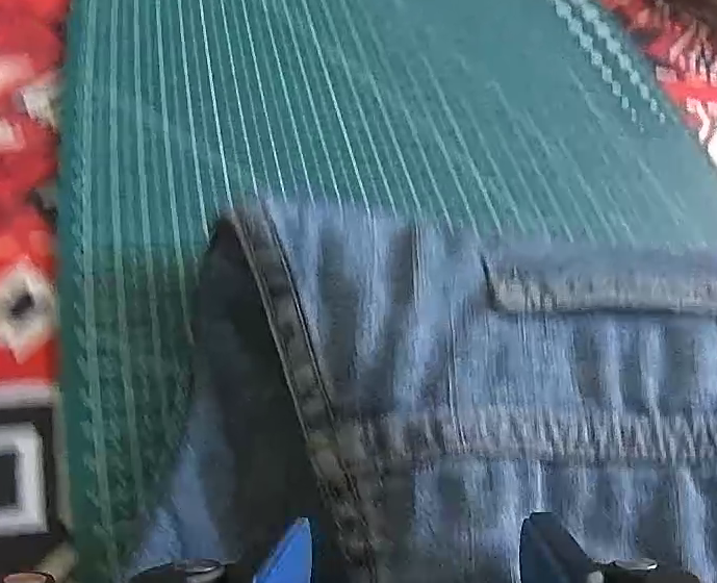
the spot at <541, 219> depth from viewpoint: 30 centimeters
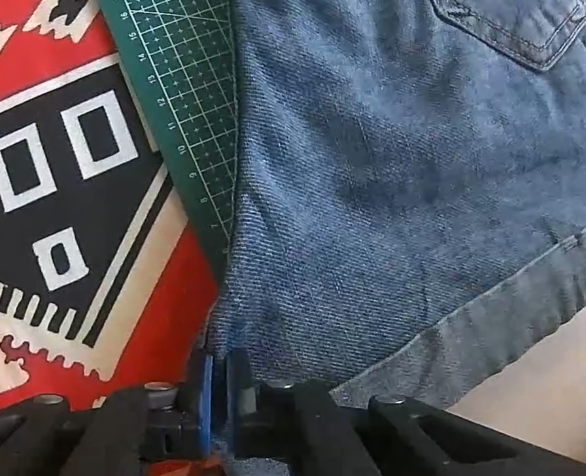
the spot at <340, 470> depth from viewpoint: 7 centimeters
